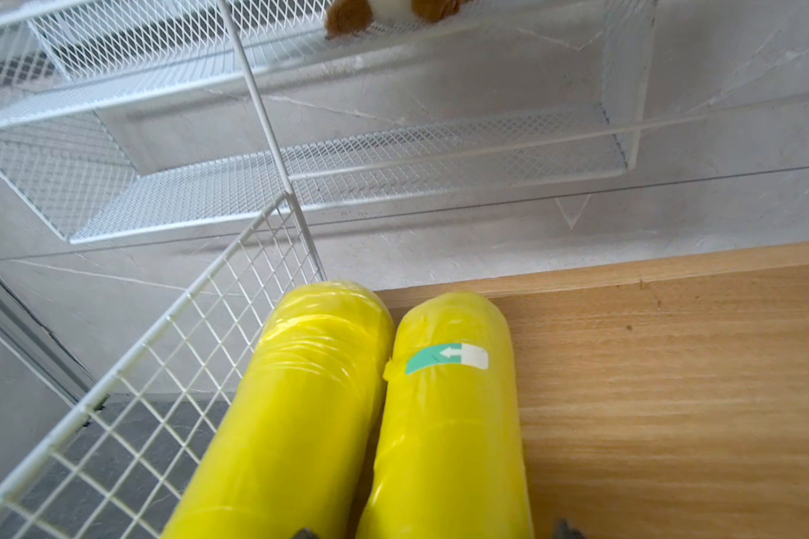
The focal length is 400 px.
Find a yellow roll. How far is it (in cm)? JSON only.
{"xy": [273, 482], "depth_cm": 10.7}
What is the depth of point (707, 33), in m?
0.279
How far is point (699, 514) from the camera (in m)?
0.125
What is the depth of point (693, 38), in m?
0.281
